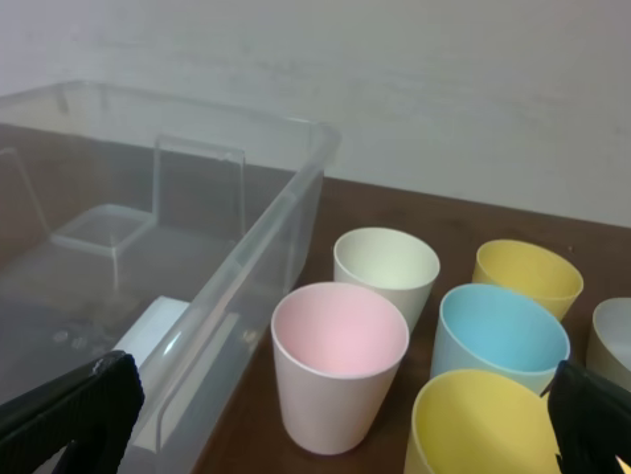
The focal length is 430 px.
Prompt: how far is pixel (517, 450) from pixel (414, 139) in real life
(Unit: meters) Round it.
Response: About 0.44 m.

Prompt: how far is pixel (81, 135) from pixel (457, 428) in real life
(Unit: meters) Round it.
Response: About 0.41 m.

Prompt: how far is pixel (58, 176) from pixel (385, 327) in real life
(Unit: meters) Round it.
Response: About 0.34 m.

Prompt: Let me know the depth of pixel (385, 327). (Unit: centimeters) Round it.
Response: Somewhere near 26 cm.

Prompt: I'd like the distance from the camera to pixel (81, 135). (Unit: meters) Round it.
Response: It's roughly 0.43 m from the lens.

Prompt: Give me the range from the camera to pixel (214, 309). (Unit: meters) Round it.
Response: Pixel (214, 309) sits about 0.19 m away.

